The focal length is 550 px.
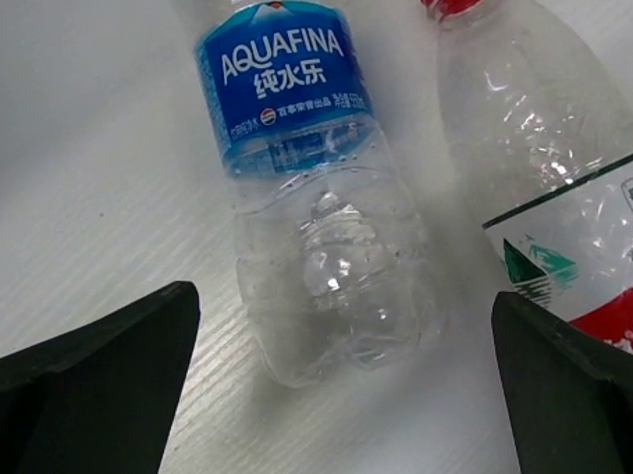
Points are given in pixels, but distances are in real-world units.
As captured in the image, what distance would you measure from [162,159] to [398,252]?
109mm

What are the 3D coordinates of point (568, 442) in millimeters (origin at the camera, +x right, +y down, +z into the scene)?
(44, 36, 91)

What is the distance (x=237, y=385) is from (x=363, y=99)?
0.12 metres

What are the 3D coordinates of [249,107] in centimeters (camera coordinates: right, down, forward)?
(-2.1, -4.1, 17.6)

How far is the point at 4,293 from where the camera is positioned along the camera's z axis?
0.23 m

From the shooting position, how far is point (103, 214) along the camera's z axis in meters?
0.23

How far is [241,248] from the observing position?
225 millimetres

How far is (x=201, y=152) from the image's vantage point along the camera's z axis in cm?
23.3

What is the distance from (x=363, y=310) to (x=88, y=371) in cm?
10.6

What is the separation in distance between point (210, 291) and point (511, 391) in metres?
0.13

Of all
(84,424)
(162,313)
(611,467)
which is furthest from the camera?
(162,313)

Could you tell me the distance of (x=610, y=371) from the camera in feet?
0.28

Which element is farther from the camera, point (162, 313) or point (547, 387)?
point (162, 313)

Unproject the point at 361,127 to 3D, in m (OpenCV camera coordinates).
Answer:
(0.015, -0.036, 0.180)

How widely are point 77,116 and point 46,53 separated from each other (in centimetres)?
3.1

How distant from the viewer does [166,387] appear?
0.13 m

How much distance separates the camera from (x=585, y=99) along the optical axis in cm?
17.6

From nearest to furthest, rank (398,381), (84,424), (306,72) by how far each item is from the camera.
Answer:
(84,424), (306,72), (398,381)

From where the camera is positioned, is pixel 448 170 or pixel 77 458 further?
pixel 448 170

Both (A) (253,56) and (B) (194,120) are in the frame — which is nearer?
(A) (253,56)

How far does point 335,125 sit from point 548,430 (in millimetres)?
111

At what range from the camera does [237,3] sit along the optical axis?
17.9cm

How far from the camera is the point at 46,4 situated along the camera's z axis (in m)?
0.24
